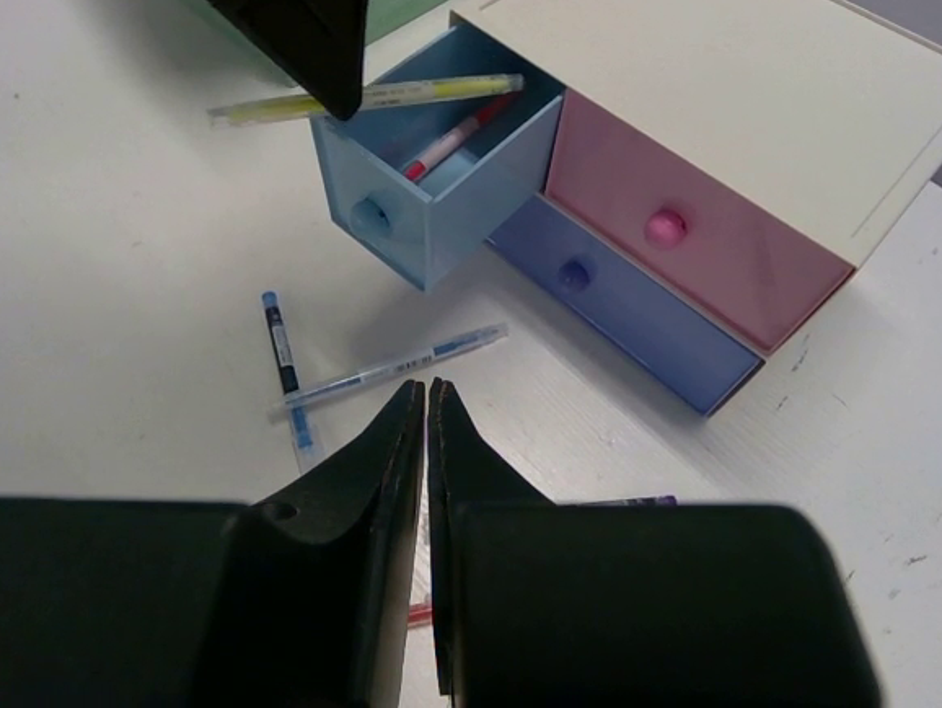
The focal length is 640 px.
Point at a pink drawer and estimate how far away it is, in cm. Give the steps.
Location: (682, 211)
Endpoints: (554, 145), (811, 312)
Size in the image = √((811 − 554)² + (312 − 145)²) = 306 px
Physical size ≈ 14.9 cm
Distance = focal length × physical size / size in the image = 640 × 14.9 / 306 = 31.2 cm
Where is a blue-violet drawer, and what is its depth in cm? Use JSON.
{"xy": [618, 294], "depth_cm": 37.7}
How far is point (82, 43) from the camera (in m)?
0.548
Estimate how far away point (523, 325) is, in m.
0.418
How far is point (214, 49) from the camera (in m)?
0.550
